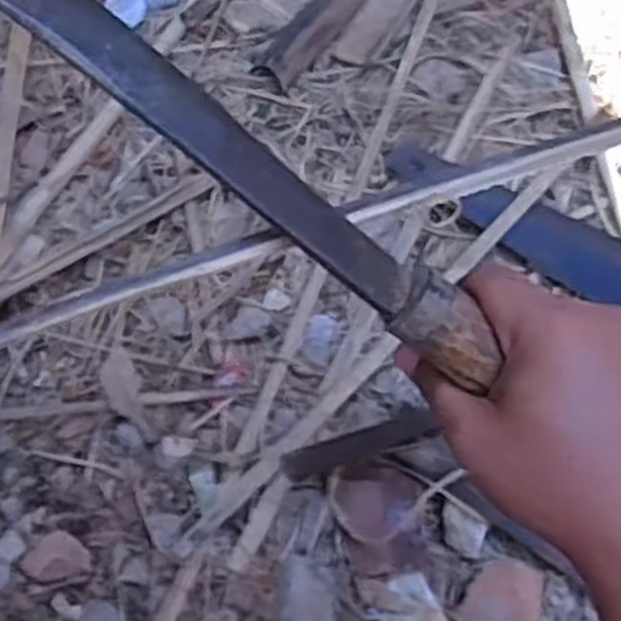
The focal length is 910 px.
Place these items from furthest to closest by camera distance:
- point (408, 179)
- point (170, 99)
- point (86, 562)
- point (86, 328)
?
point (408, 179) > point (86, 328) > point (86, 562) > point (170, 99)

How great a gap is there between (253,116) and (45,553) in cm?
47.9

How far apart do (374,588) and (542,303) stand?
1.508ft

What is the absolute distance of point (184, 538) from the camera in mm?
751

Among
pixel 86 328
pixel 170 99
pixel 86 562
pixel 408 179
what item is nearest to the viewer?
pixel 170 99

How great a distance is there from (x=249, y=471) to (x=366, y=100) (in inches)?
16.64

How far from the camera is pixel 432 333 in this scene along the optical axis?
375 millimetres

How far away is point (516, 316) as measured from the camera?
1.203 ft

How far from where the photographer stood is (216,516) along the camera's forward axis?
0.758m

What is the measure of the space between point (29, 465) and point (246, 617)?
0.228 m

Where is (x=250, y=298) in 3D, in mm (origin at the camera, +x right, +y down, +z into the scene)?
(-57, -12, 859)

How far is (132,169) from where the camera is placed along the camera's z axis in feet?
2.892

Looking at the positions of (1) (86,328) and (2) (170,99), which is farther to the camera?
(1) (86,328)

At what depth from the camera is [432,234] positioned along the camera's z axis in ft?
2.992

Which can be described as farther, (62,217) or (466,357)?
(62,217)

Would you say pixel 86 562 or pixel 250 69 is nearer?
pixel 86 562

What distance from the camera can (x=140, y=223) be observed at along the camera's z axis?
0.846 metres

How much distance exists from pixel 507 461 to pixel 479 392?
35 millimetres

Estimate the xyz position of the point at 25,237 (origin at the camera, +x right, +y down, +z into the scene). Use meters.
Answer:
(-0.271, -0.069, 0.841)

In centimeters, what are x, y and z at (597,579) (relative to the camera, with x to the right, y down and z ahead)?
(9.9, 9.3, 34.0)

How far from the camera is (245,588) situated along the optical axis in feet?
2.450

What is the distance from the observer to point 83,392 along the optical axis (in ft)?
2.688

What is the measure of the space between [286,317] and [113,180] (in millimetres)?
217
